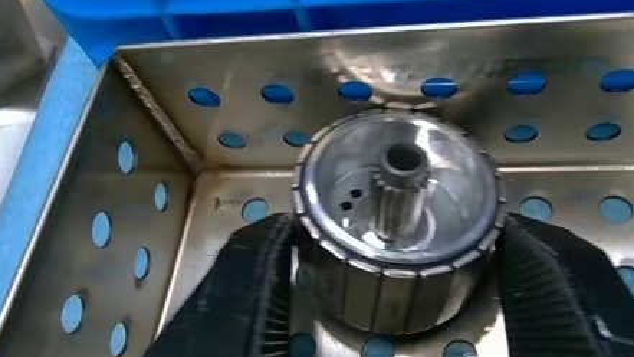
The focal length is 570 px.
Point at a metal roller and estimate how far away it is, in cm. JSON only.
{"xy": [398, 202], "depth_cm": 8.7}
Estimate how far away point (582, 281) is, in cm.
7.1
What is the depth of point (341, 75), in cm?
10.2
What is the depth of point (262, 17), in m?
0.104
